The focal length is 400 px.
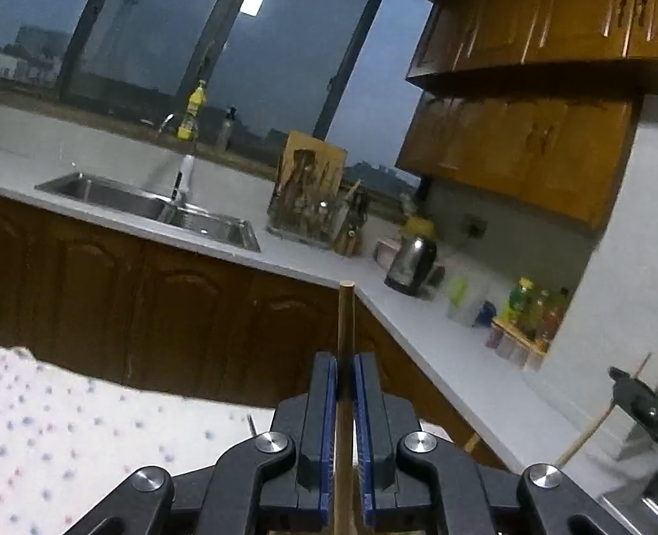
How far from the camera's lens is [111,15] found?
142.2cm

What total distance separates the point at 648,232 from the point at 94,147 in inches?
76.77

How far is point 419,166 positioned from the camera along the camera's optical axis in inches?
70.93

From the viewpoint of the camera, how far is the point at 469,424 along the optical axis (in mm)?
749

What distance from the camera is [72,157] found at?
1.426 metres

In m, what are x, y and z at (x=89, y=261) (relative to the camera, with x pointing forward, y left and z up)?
(1.074, 0.728, 0.013)

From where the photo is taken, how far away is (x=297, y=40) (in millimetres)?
1748

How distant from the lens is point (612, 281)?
0.846 meters

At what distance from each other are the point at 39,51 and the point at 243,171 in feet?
4.040

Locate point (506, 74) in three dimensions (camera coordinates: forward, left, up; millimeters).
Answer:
(1229, -629, 687)

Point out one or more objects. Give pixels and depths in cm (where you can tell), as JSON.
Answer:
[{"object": "spotted cloth", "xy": [32, 454], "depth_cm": 31.5}, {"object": "wooden chopstick", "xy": [343, 324]}, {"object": "wooden knife block", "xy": [348, 237], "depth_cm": 175.8}, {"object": "kettle", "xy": [414, 259], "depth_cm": 149.5}, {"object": "steel sink", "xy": [149, 206], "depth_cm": 145.7}]

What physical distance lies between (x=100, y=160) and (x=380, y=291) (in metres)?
1.265

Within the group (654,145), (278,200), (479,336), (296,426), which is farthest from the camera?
(278,200)

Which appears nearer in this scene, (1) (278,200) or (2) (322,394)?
(2) (322,394)

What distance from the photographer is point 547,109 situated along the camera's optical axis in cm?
109.2

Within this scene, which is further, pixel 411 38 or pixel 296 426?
pixel 411 38

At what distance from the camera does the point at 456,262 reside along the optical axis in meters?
1.825

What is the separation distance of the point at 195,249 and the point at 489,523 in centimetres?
117.8
